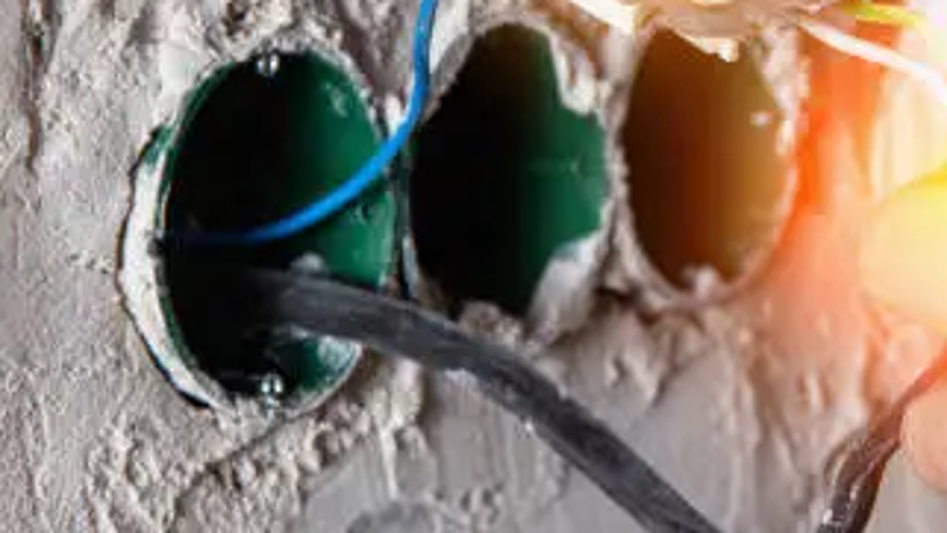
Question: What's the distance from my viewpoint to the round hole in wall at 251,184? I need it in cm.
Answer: It's roughly 58.3 cm from the lens.

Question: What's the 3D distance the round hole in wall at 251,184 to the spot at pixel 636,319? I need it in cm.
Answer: It's about 9.6 cm.

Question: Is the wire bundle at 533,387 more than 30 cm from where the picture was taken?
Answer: yes

